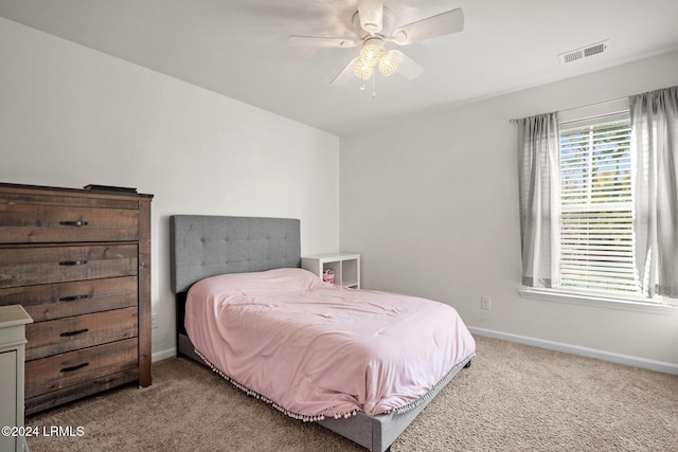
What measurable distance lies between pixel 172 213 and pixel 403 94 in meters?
2.38

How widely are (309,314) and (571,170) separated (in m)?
2.59

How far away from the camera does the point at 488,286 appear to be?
10.7ft

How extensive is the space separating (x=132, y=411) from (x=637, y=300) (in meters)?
3.68

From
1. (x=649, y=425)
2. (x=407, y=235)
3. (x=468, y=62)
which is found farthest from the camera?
(x=407, y=235)

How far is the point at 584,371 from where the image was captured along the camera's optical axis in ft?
8.18

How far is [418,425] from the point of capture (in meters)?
1.81

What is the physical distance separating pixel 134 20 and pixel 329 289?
2478 mm

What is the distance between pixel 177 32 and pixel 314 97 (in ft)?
4.43

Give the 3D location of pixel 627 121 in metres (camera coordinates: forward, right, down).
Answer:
(2.61, 2.33, -0.85)

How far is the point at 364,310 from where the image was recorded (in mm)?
2295

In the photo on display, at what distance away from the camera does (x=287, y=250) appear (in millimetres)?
3707

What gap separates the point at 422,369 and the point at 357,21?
2048mm

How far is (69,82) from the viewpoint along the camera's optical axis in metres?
2.26

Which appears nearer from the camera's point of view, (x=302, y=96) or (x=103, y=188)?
(x=103, y=188)

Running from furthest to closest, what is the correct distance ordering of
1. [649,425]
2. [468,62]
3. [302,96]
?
[302,96] → [468,62] → [649,425]

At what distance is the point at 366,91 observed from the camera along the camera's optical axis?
10.0 feet

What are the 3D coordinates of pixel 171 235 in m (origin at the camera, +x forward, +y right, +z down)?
(2.75, -1.42, 0.08)

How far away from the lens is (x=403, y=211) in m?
3.89

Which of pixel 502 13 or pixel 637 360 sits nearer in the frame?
pixel 502 13

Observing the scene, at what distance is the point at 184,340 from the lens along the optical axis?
8.81 ft

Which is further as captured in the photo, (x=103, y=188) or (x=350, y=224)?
(x=350, y=224)

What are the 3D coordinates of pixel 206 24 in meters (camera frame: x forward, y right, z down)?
(2.06, -0.84, -1.28)
